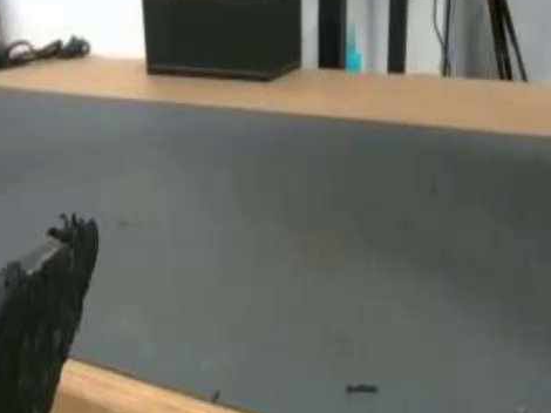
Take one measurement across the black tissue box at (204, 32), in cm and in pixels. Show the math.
Real size ≈ 22.4 cm
Opposite edges: (145, 34), (300, 30)
Size in pixels = √((300 - 145)² + (34 - 30)²) = 155 px
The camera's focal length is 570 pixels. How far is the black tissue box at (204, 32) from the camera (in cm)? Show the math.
Depth = focal length · real size / size in pixels = 570 · 22.4 / 155 = 82.4 cm
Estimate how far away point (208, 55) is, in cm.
79.8
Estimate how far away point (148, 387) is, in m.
0.26
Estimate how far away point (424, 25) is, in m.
1.91
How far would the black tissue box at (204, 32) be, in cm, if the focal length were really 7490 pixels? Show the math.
Depth = focal length · real size / size in pixels = 7490 · 22.4 / 155 = 1082.4 cm
